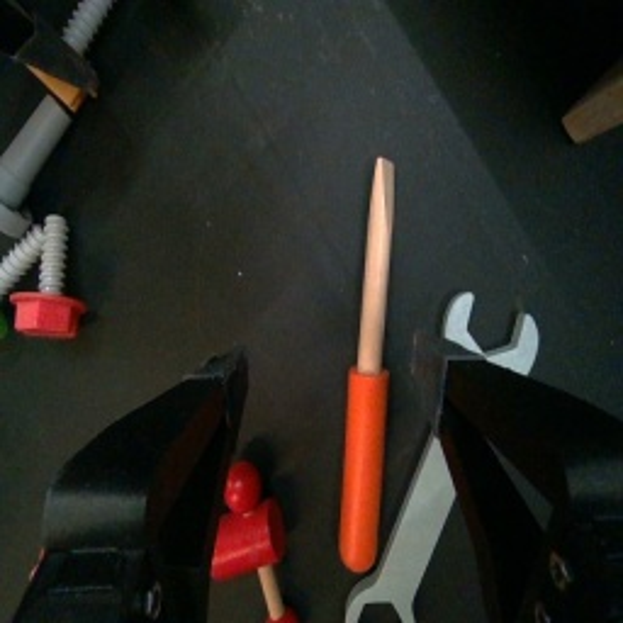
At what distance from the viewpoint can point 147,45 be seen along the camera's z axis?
20.4 cm

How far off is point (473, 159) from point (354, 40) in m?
0.07

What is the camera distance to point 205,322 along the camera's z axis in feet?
0.68

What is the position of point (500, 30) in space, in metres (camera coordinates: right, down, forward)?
(0.089, -0.100, 0.179)

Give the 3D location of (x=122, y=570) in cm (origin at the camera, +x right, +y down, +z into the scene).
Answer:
(-3.4, 3.5, 6.9)

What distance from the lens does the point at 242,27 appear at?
0.20 meters

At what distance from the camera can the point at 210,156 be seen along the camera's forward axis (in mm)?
202

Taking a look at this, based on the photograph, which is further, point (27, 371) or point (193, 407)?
point (27, 371)

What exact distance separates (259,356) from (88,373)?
102mm

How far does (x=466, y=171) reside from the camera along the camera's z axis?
0.18 metres

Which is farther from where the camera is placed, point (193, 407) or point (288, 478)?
point (288, 478)

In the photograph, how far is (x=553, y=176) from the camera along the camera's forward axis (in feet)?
0.58

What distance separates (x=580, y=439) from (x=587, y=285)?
130 mm

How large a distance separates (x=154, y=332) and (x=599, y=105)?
0.22 m

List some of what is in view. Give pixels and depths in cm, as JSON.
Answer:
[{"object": "orange screwdriver", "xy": [363, 414], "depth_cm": 18.6}, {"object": "wrench", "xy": [427, 504], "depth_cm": 19.5}]

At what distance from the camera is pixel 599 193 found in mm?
175

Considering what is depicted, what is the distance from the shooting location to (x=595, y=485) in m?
0.07
